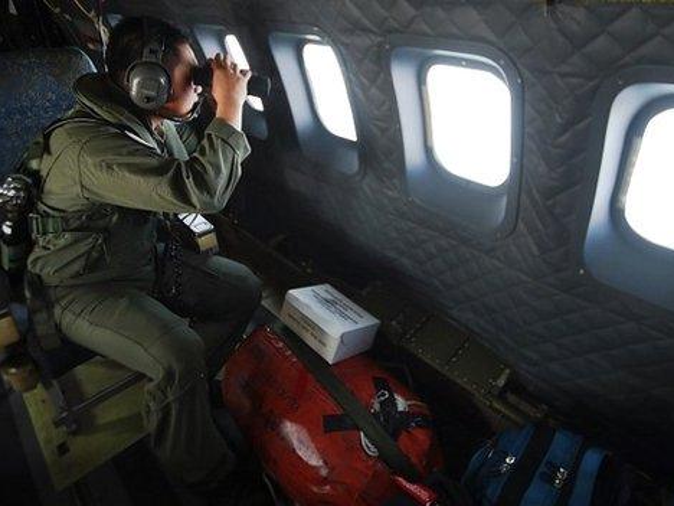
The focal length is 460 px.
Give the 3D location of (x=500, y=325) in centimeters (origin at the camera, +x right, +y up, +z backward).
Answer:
(94, -41, -265)

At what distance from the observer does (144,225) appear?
2346 millimetres

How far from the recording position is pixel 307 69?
3082 millimetres

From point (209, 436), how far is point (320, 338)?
2.54ft

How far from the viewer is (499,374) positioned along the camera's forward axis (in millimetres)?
2679

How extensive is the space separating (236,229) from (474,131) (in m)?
2.36

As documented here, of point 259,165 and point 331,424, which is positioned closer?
point 331,424

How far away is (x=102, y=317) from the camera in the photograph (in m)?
2.17

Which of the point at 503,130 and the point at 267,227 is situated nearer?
the point at 503,130

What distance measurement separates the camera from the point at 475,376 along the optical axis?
2658 millimetres

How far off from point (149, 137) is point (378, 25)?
3.87 ft

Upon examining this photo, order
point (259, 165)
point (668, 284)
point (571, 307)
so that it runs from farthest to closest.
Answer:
point (259, 165), point (571, 307), point (668, 284)

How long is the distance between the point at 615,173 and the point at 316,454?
70.6 inches

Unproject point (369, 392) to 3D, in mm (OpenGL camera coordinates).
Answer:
(173, -744, -2453)

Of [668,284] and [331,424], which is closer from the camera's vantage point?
[668,284]

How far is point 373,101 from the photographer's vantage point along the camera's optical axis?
2.51 m

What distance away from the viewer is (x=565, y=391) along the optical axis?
2.52m

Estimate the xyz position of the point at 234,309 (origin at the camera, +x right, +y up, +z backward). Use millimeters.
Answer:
(-616, -336, -2748)

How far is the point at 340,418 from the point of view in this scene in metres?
2.30

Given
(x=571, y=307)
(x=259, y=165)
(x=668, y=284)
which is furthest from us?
(x=259, y=165)

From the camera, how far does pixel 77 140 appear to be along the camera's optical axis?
6.24 ft

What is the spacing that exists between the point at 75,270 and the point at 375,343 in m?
1.76

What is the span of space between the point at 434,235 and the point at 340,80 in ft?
3.88
